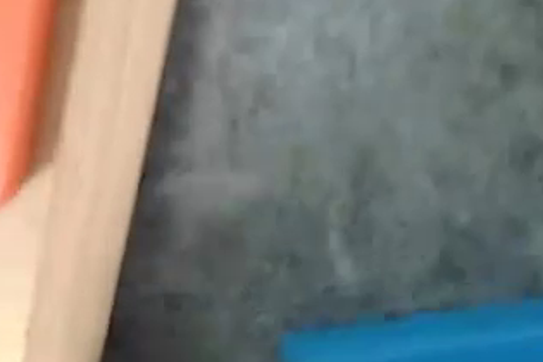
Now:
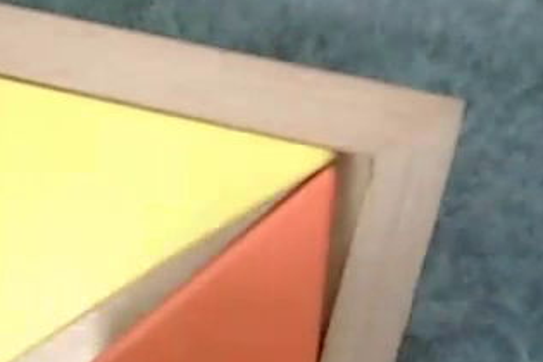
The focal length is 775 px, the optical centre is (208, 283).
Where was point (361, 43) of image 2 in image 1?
out of view
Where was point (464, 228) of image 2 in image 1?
[265, 71]
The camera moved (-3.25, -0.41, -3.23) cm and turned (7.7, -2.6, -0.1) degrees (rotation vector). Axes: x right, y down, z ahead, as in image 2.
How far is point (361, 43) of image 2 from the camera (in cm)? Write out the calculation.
Same point in image 1: out of view, so can't triangulate
Depth ≈ 13.0 cm
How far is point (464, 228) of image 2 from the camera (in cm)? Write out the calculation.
Same point in image 1: (265, 71)
Lens distortion: small
With the camera's turn undone = (265, 71) rotated by (-7.7, 2.6, 0.1) degrees = (299, 179)
Disparity in x = 299 − 464 = -165 px
Pixels from centre = 299 − 208 = 91 px
Depth = (focal length × move right − pixels from centre × move ahead) ÷ disparity = (775 × (-3.25) − 91 × (-3.23)) ÷ (-165) = (-2518.75 − (-293.93)) ÷ (-165) = -2224.82 ÷ (-165) = 13.5 cm
